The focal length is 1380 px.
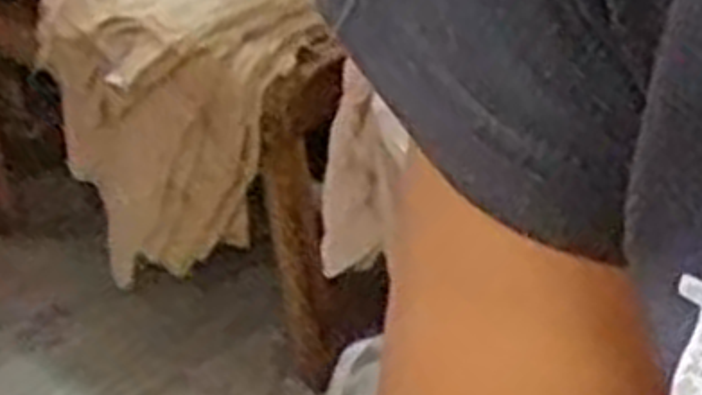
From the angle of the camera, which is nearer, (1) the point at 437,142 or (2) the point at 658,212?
(2) the point at 658,212

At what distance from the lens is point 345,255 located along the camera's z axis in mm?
1517

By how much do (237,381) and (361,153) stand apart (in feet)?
1.461

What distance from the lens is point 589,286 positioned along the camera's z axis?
236 mm

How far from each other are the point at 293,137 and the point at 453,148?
1.332 metres

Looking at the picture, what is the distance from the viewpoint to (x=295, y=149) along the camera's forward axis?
1578mm

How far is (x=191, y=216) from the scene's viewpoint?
1.677 m

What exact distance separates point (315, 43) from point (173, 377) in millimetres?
537

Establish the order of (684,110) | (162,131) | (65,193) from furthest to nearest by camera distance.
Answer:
1. (65,193)
2. (162,131)
3. (684,110)

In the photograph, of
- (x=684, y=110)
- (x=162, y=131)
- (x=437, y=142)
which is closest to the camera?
(x=684, y=110)

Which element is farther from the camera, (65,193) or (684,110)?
(65,193)

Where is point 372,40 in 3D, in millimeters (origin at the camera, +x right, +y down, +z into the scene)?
(4, -30, 267)

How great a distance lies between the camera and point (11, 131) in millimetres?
1936

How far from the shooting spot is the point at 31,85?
1861mm

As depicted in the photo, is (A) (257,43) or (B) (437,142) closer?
(B) (437,142)

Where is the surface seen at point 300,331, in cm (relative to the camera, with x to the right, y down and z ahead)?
(-6.5, 17.2, 177.6)

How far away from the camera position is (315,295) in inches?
66.55

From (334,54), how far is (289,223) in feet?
0.662

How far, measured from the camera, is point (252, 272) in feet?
5.937

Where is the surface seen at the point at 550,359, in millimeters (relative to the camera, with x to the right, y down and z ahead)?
(35, 29, 245)

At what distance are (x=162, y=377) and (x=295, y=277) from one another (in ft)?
1.001

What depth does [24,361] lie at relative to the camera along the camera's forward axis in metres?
1.842

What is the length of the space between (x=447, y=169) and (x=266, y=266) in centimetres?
156.6
